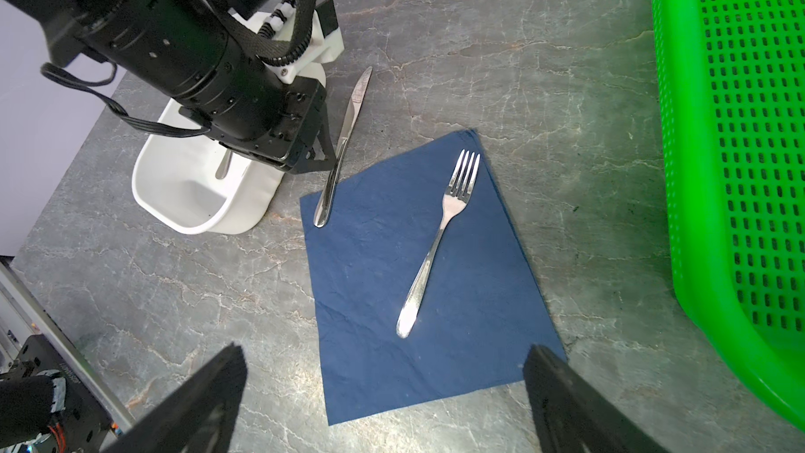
Given the gripper's current pointing direction, how far ahead of the fingertips is the knife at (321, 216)? Roughly is fine.
The axial distance from the jaws to the knife is 22 cm.
fingertips to the fork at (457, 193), forward component along the tool axis only? Roughly is fine.
For the fingertips to be even with the fork, the arm must advance 19 cm.
Q: lateral offset of the fork from the end effector's fingertips. Roughly is fine.
Laterally, the fork lies away from the gripper tips by 7 cm right.
Determine the left-right offset of the knife from the fingertips. Roughly is fine.
The side offset from the fingertips to the knife works out to 6 cm left.
